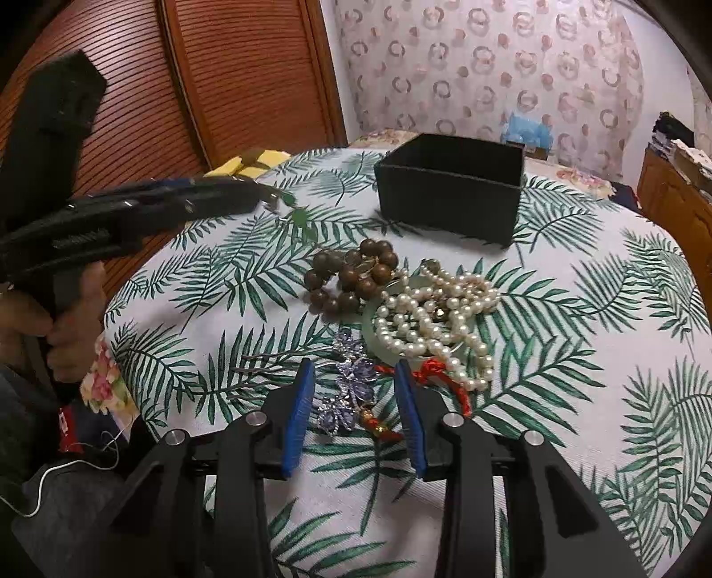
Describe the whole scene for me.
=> A pile of jewelry, including brown beads, pearl-like strands, a red cord and a sparkly purple ornament, lies on a table with a leaf-patterned cloth, near an open black box. Black gripper jaws with blue pads reach in from the bottom, and a hand holds another black gripper device on the left. Behind the table are a patterned curtain and wooden furniture.
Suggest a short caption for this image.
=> Gripper reaching for beaded jewelry
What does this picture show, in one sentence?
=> A gripper with blue-padded jaws is positioned over a table with a leaf-print cloth, where assorted beads and ornaments sit near a black box.
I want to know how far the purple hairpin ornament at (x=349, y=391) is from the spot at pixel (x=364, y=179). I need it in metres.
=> about 0.286 m
